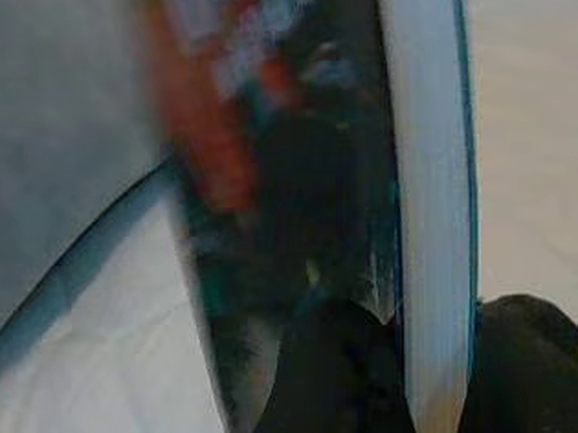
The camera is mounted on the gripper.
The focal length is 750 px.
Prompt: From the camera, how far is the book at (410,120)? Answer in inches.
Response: I'd say 2.8 in.

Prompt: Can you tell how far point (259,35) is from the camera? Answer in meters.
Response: It's 0.114 m away.

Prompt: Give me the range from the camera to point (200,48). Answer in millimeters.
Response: It's 135 mm away.

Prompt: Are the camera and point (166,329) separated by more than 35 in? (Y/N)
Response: N.

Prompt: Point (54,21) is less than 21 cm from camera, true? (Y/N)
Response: N.

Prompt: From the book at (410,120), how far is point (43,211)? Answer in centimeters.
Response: Straight line: 39.2 cm.

